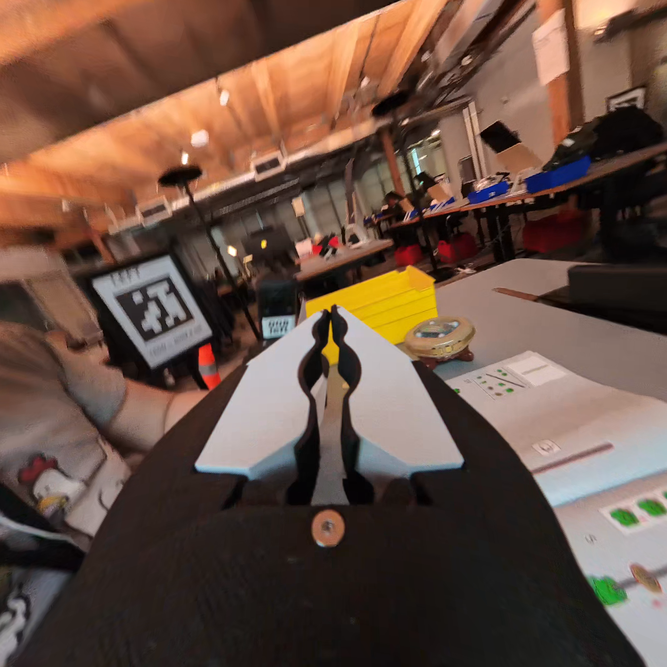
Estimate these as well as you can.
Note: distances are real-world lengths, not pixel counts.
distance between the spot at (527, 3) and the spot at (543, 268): 21.4 ft
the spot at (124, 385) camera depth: 1.4 ft
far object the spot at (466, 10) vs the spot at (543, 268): the spot at (466, 10)
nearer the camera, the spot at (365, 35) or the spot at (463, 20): the spot at (463, 20)
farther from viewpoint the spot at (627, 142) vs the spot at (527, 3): the spot at (527, 3)
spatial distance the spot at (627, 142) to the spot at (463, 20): 9.6 ft
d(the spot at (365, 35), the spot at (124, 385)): 20.0 ft
